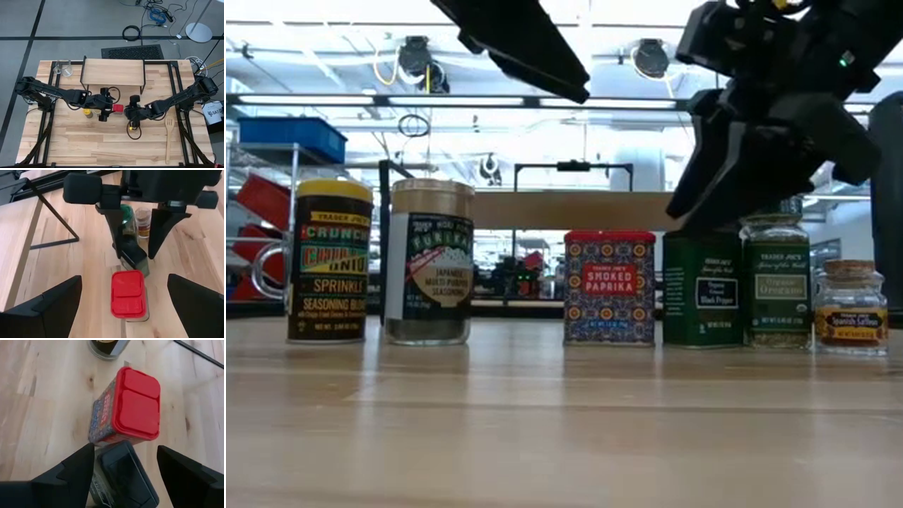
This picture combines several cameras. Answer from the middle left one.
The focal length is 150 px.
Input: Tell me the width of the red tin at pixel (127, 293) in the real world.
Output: 49 millimetres
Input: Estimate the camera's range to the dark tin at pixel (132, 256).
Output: 232 millimetres
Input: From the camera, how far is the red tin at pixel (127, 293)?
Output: 208 millimetres
